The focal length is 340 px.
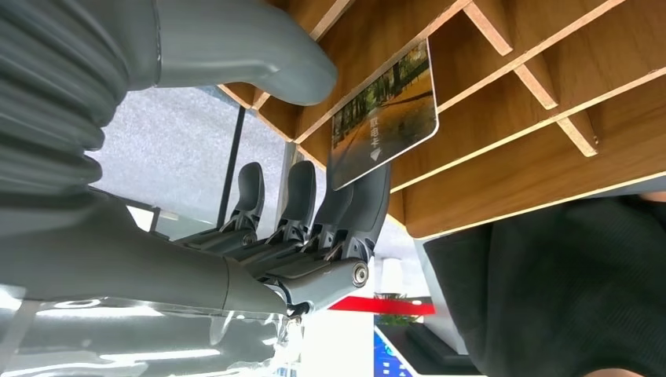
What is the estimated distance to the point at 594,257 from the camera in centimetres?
58.5

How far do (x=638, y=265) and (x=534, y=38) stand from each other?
0.655 metres

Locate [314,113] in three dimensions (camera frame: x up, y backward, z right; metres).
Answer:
(0.038, -0.160, -0.008)

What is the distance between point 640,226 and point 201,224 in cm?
290.4

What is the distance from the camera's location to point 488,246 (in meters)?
0.699

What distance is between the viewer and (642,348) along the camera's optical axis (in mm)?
509

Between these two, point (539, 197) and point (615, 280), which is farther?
point (615, 280)

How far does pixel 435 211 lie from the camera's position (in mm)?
179

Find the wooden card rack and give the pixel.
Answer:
(510, 158)

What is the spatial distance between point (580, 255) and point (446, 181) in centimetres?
57.8

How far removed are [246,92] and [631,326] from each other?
2.220 feet

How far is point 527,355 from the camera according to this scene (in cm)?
58.7

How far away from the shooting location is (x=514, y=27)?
0.359 feet

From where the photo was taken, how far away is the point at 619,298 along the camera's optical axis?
54.5 centimetres

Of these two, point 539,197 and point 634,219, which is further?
point 634,219

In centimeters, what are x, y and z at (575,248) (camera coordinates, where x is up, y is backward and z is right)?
(-10.1, -60.5, 43.9)

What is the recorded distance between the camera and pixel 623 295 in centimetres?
54.3
